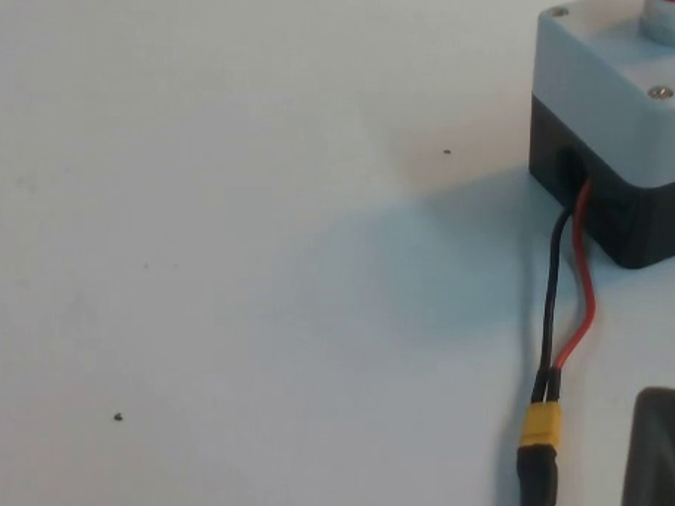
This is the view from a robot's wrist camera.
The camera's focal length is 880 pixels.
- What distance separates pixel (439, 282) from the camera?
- It's about 31.2 cm away.
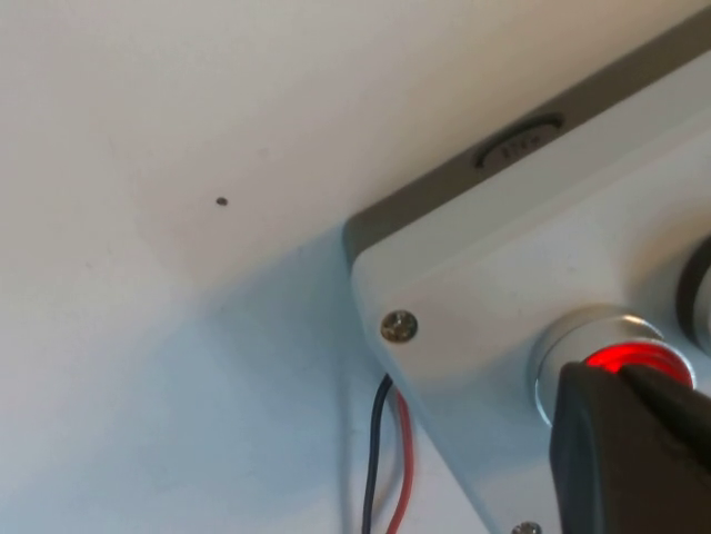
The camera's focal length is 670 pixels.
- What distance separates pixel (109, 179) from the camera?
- It's about 17.4 cm away.
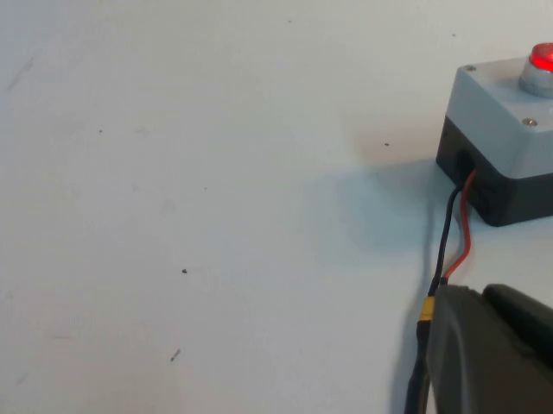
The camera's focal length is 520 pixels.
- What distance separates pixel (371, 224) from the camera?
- It's about 30.9 cm away.
